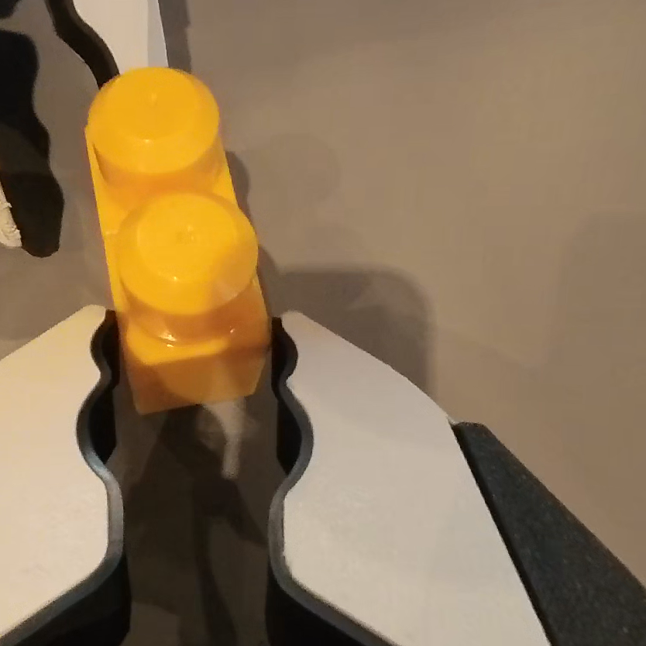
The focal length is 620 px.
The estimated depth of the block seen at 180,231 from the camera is 0.112 m.
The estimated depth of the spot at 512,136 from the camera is 0.210 m.
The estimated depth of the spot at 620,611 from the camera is 0.072 m.
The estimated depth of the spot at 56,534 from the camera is 0.068 m.
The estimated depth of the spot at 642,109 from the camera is 0.221 m.
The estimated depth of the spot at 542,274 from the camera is 0.192 m.
